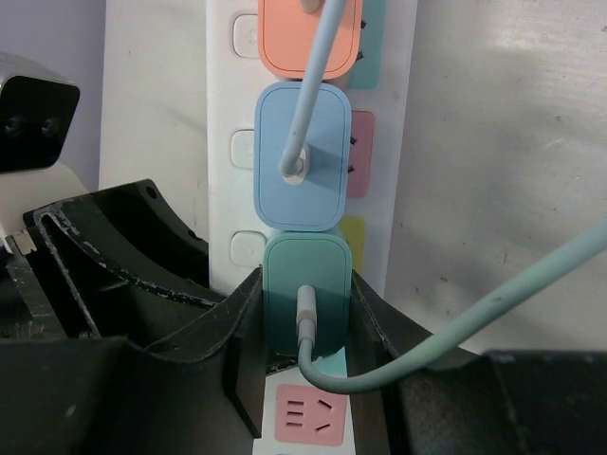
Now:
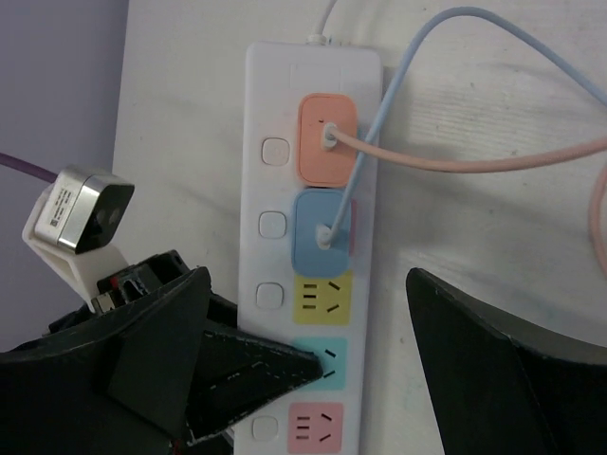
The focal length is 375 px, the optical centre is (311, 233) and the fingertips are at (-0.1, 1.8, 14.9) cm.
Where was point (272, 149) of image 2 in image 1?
[247, 32]
